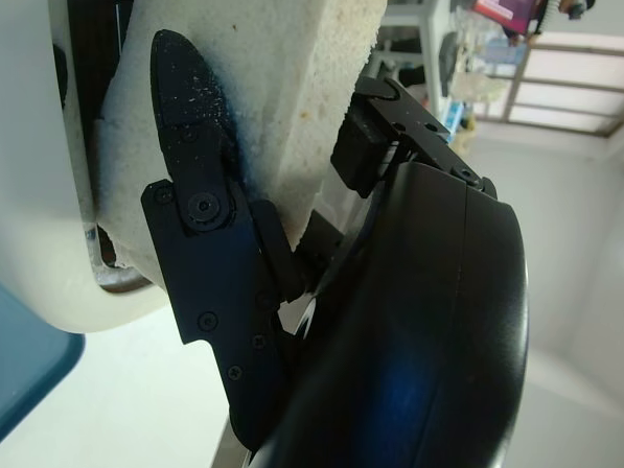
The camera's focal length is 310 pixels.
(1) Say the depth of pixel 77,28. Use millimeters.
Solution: It's roughly 94 mm from the lens.
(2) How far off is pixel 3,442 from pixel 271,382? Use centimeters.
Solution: 34.8 cm or so.
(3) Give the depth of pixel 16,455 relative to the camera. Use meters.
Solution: It's roughly 0.264 m from the lens.
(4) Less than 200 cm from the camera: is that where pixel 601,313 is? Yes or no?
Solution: No.
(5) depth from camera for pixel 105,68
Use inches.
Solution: Around 4.1 in.
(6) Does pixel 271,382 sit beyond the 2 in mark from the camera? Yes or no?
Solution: Yes.
